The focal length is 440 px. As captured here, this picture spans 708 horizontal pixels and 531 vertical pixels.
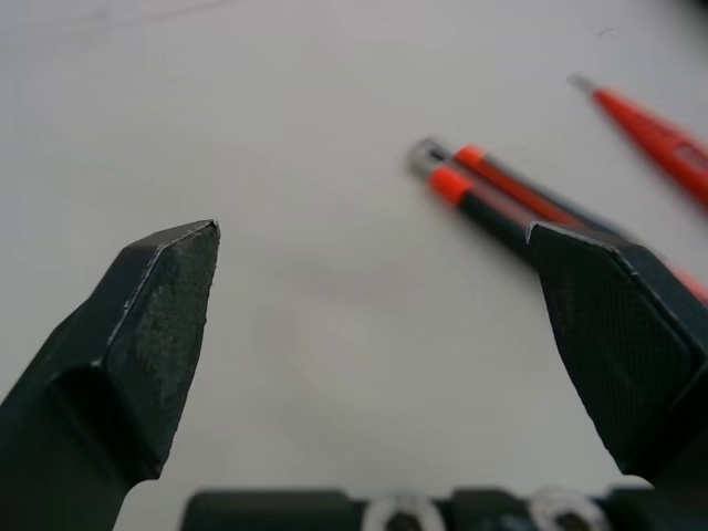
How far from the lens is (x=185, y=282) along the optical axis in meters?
0.077

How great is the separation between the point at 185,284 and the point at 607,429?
75 mm

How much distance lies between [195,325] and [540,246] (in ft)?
0.239

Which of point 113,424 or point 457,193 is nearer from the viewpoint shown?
point 113,424

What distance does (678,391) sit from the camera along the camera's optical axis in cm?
5.7

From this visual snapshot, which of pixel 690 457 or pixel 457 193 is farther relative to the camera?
pixel 457 193

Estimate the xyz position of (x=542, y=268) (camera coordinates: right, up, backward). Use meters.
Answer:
(0.040, -0.001, -0.093)

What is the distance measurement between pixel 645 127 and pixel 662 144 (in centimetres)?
1.6

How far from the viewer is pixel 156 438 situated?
65 millimetres

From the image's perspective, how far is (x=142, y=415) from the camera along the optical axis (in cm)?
6.2

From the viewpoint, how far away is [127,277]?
0.065m

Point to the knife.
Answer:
(520, 199)

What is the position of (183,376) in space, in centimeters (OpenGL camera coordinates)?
(-3.0, -1.9, -7.5)

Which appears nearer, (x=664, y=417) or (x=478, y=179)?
(x=664, y=417)

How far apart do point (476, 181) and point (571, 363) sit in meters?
0.151

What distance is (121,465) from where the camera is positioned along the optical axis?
0.064 meters

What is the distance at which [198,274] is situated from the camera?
85 millimetres

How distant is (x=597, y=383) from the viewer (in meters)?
0.073
